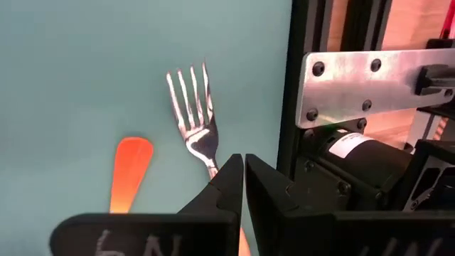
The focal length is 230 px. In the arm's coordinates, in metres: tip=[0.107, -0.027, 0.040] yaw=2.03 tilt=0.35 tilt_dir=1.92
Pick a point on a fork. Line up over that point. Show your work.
Fork: at (204, 140)
Where the gripper would land: (215, 125)
Offset right in the image ~ -0.008 m
Offset up in the image ~ -0.009 m
Image right, in the arm's axes = (cos(yaw), sin(yaw)) = (cos(2.03), sin(2.03)) = (-0.443, 0.896)
Image up, in the arm's axes = (-sin(yaw), cos(yaw)) = (-0.896, -0.443)
Move = offset right * image right + offset up * image up = -0.008 * (-0.443, 0.896) + (-0.009) * (-0.896, -0.443) = (0.012, -0.003) m
New position = tip + move = (0.107, -0.027) + (0.012, -0.003) = (0.119, -0.030) m
Length of the move = sqrt(0.012**2 + (-0.003)**2) = 0.012 m
Lined up already (within 0.02 m)? 0.012 < 0.02, so yes
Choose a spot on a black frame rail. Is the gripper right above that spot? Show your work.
Black frame rail: at (308, 43)
Where the gripper would land: (215, 125)
Offset right in the image ~ 0.061 m
Offset up in the image ~ 0.051 m
Image right, in the arm's axes = (cos(yaw), sin(yaw)) = (cos(2.03), sin(2.03)) = (-0.443, 0.896)
Image up, in the arm's axes = (-sin(yaw), cos(yaw)) = (-0.896, -0.443)
Move = offset right * image right + offset up * image up = 0.061 * (-0.443, 0.896) + 0.051 * (-0.896, -0.443) = (-0.073, 0.032) m
New position = tip + move = (0.107, -0.027) + (-0.073, 0.032) = (0.034, 0.005) m
Length of the move = sqrt((-0.073)**2 + 0.032**2) = 0.080 m
Lined up (within 0.02 m)? 0.080 >= 0.02, so no
